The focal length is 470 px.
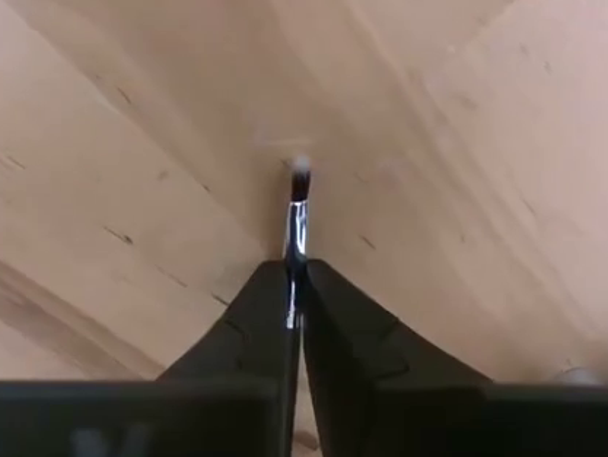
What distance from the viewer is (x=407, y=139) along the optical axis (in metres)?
0.099

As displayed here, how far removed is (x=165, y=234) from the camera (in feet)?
0.318

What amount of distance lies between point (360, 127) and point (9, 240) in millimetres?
75

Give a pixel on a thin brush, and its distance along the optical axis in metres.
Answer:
(295, 216), 0.101 metres

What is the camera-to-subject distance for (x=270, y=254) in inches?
4.07

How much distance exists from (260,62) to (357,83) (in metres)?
0.019

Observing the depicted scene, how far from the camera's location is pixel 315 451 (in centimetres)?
12.9

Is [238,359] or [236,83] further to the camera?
[236,83]

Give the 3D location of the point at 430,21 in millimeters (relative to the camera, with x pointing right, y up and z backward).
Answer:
(23, 39, -90)

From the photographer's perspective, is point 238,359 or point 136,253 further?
point 136,253

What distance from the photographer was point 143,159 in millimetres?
90

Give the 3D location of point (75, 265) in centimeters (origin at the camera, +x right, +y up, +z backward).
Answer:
(-4.9, -0.8, -9.6)

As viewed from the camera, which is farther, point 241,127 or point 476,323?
point 476,323

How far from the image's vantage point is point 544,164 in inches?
4.20

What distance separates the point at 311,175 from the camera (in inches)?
3.85

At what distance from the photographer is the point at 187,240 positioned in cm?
9.8

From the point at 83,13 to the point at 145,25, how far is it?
0.011m

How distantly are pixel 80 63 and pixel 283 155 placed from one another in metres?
0.041
